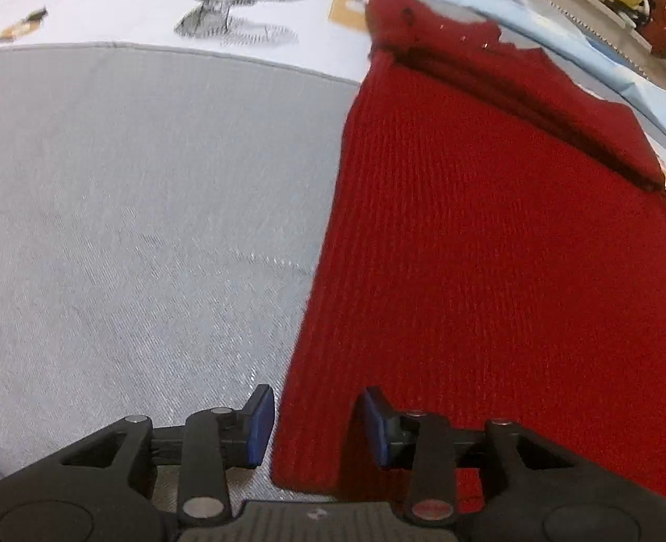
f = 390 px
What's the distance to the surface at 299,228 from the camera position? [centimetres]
22.1
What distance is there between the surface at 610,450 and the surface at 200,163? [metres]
0.324
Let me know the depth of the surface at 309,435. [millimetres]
155
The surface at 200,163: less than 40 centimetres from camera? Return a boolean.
true
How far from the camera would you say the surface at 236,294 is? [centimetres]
19.1
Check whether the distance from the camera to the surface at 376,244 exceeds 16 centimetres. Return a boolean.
true
